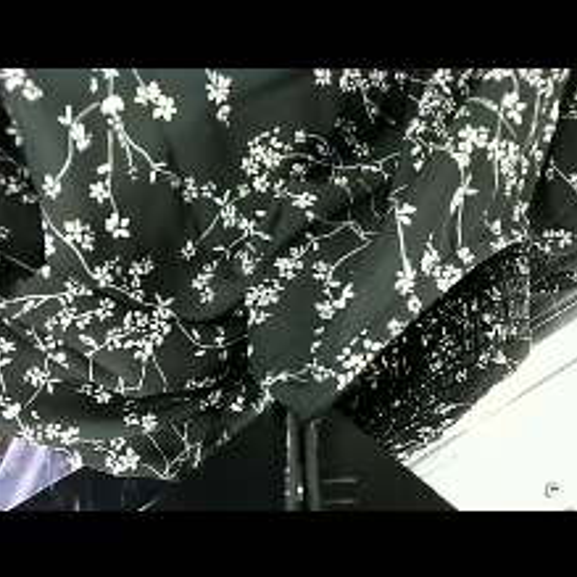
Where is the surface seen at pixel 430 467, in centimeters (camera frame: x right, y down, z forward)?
(8.7, 10.9, 38.4)

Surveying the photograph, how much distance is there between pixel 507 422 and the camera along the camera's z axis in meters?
0.391

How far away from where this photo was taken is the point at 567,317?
0.387m

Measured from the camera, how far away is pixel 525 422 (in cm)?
39.3

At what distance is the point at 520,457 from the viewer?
0.394m

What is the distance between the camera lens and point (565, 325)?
15.29 inches

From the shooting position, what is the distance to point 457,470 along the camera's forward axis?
1.266ft

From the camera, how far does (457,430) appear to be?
1.255 feet

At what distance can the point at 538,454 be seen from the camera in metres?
0.396

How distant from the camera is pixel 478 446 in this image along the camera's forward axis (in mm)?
388

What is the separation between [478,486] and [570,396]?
8.1 centimetres

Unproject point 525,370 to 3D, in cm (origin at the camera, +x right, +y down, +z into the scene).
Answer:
(14.6, 5.1, 39.1)

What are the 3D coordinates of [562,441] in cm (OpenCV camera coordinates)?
(17.3, 9.7, 39.9)
